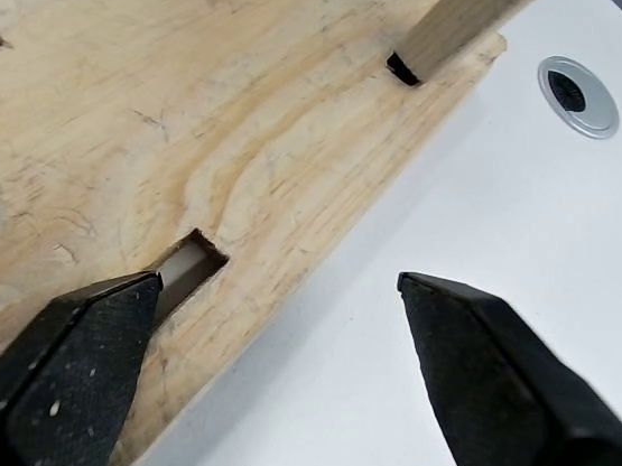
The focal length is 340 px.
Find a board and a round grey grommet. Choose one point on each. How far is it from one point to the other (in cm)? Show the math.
Board: at (138, 109), depth ~ 11.9 cm
Round grey grommet: at (574, 92), depth ~ 23.7 cm
Gap across the image ~ 26.3 cm
Depth gap = 23.7 - 11.9 = 11.8 cm
Distance = sqrt(gap across the image**2 + depth gap**2) = sqrt(26.3**2 + 11.8**2) = 28.8 cm
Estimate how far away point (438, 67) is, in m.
0.15
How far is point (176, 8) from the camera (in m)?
0.14
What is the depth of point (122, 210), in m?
0.11
